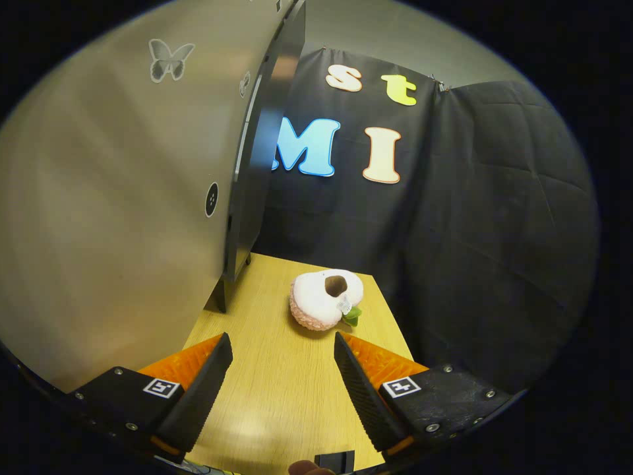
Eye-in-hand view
**What distance separates the surface at column 200, row 236 from the surface at column 215, row 257? Measure in mm. Just the number.**
81

**In three-dimensional space, how far apart are the surface at column 289, row 140 and the surface at column 285, row 156? Measure in mm. Just the number.**
87

**Which of the surface at column 345, row 283 and the surface at column 261, row 341 is the camera farther from?**
surface at column 345, row 283

**distance from the surface at column 427, row 183 to the surface at column 261, row 341? Measure in mm. Just the number.**
939

**The surface at column 285, row 156 or the surface at column 215, row 257, farther from camera?**
surface at column 285, row 156

**Give me the range from the camera to the surface at column 289, row 140. Measure in mm. Just the number.**
780

**Which is nearest the camera out of the surface at column 200, row 236 and the surface at column 427, row 183?**
surface at column 200, row 236

